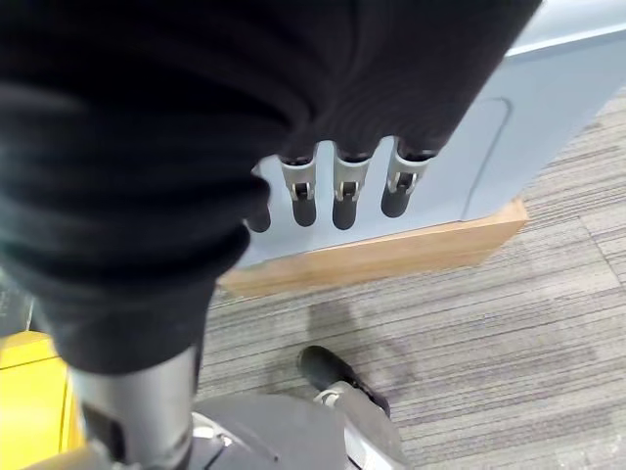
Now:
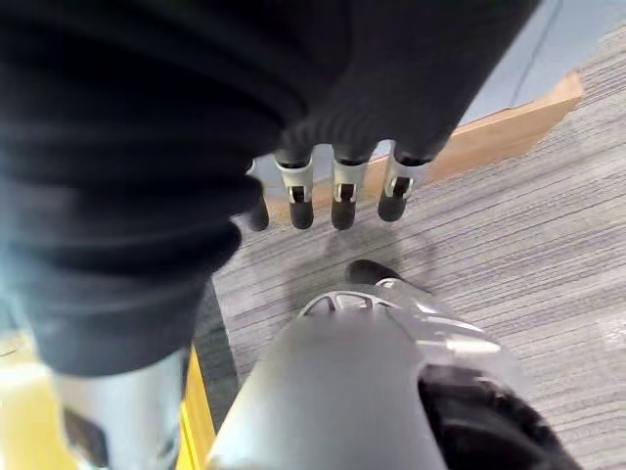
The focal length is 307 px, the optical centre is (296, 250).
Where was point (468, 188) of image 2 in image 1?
[427, 288]
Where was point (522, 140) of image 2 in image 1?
[477, 249]
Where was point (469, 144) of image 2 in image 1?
[426, 247]
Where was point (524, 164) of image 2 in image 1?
[480, 273]
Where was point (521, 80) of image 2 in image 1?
[472, 190]
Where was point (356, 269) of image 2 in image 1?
[307, 357]
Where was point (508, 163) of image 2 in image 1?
[465, 270]
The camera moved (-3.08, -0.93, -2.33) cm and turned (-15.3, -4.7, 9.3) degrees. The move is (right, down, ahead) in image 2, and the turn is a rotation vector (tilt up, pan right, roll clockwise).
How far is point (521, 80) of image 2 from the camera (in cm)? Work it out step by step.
Match in image 1: (472, 190)
Lens distortion: small
Corrected for the turn = (472, 190) rotated by (15.3, 4.7, -9.3) degrees = (508, 56)
Disparity in y = 56 - 80 = -24 px
Pixels from centre = 56 - 250 = -194 px
Depth = (focal length × move down - pixels from centre × move ahead) / disparity = (307 × (-0.93) - (-194) × (-2.33)) / (-24) = (-285.51 - 452.02) / (-24) = -737.53 / (-24) = 30.7 cm
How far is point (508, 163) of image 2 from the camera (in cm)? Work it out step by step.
Match in image 1: (465, 270)
Lens distortion: small
Corrected for the turn = (465, 270) rotated by (15.3, 4.7, -9.3) degrees = (500, 154)
Disparity in y = 154 - 163 = -9 px, too small to triangulate
Estimated depth ≈ 57.3 cm
